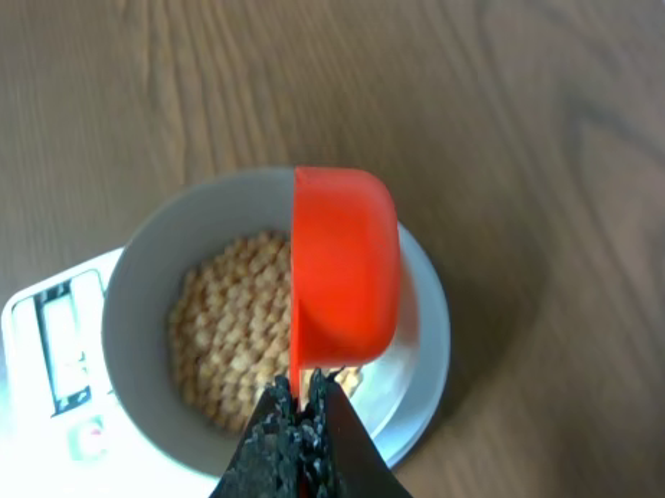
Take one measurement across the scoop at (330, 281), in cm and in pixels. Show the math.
Actual size ≈ 2.8 cm
Endpoints: (292, 281), (397, 282)
Size in the image = √((397 − 292)² + (282 − 281)²) = 105 px
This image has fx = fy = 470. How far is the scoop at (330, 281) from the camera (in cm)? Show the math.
Distance from the camera = focal length × actual size ÷ size in the image = 470 × 2.8 ÷ 105 = 12.5 cm
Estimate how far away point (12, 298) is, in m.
0.256
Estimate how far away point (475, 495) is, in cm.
22.1
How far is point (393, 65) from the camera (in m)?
0.308
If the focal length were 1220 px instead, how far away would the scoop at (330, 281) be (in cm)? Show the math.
Distance from the camera = focal length × actual size ÷ size in the image = 1220 × 2.8 ÷ 105 = 32.5 cm
